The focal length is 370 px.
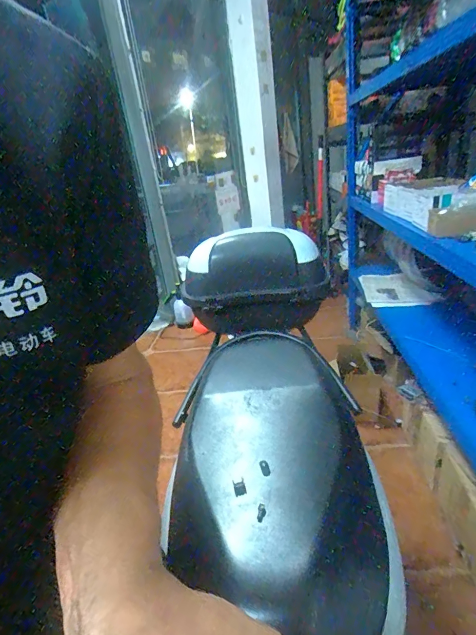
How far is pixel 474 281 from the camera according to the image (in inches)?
37.14

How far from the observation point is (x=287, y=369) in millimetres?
727

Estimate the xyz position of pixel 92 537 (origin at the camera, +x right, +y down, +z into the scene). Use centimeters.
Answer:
(-7.5, 11.4, 19.1)

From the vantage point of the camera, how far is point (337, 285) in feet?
8.966

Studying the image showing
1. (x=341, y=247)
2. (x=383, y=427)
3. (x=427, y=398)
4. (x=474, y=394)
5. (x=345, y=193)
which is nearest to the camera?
(x=474, y=394)

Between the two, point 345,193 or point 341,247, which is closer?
point 345,193

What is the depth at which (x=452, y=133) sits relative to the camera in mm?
1768

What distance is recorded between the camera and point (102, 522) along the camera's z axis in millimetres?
200

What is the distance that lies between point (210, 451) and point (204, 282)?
41.4 cm

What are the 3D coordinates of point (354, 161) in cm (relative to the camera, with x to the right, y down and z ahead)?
(66.5, -89.4, 211.1)

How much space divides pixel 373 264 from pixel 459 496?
1.538 meters

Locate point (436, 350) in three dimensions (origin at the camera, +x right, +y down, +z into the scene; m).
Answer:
(0.763, 0.126, 1.416)

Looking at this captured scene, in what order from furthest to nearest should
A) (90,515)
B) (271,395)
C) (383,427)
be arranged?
(383,427), (271,395), (90,515)

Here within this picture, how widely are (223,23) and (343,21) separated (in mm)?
980

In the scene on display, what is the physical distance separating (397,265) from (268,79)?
1.415 metres

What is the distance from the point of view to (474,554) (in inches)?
39.27

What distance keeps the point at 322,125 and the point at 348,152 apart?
1.707 feet

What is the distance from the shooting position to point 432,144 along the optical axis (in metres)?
1.971

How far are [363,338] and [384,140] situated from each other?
1.463m

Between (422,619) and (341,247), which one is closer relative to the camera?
(422,619)

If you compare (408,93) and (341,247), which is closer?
(408,93)

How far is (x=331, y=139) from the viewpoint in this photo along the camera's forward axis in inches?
95.28

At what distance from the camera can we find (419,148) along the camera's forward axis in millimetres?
2143
